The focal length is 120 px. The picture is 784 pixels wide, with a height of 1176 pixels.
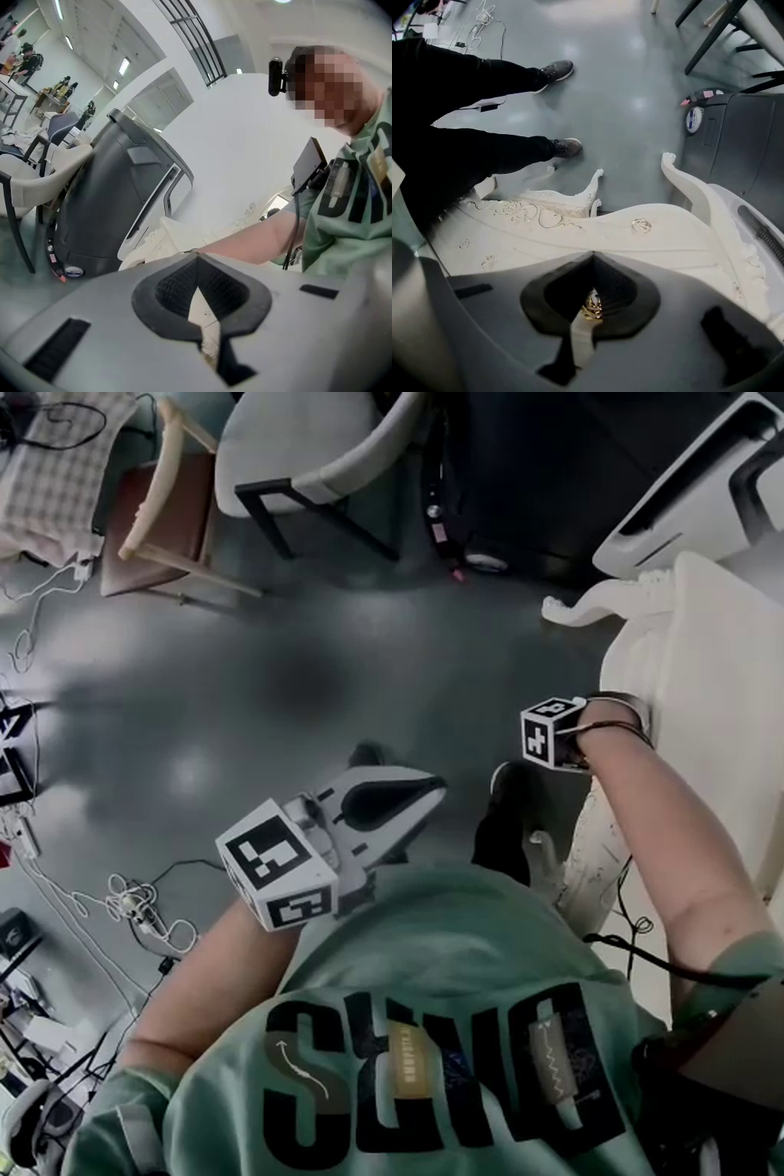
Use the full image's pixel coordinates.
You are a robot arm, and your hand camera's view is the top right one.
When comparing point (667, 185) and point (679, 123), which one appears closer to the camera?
point (679, 123)

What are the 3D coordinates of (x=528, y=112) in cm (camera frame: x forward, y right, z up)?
(61.5, -39.2, 54.0)

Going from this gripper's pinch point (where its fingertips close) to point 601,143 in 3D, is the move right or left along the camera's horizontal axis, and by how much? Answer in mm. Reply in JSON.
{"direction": "right", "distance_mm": 79}

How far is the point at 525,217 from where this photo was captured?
8.21 inches

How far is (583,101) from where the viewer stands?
0.53 m

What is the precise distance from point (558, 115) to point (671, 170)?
2.207 feet

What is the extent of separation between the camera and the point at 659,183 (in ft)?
2.23

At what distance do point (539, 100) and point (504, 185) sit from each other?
89.2 centimetres

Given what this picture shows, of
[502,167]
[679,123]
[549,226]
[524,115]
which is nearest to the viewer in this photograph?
[549,226]

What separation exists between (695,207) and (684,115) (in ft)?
1.78

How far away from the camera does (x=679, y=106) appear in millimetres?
415

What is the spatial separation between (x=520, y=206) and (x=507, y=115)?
85.1 cm

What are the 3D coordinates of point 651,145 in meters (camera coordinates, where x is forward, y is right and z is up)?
(0.574, 0.357, 0.287)

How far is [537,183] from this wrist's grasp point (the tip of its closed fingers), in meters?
0.62

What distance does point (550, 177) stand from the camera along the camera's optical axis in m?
0.74

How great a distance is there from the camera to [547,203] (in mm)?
432

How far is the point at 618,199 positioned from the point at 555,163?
0.52 meters

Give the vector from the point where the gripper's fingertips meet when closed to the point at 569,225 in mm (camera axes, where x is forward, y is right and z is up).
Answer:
(77, -29, 5)

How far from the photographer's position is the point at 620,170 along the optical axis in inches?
27.53

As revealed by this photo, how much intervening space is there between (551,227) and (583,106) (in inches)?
25.84

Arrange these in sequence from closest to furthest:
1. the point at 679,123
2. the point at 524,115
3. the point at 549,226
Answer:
the point at 549,226, the point at 679,123, the point at 524,115

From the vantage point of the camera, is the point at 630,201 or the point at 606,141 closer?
the point at 606,141

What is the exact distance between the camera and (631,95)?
0.46 m

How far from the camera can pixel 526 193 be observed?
18.99 inches

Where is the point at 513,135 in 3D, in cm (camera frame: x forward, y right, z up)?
(42.9, -33.1, 26.3)

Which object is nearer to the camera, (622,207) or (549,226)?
(549,226)
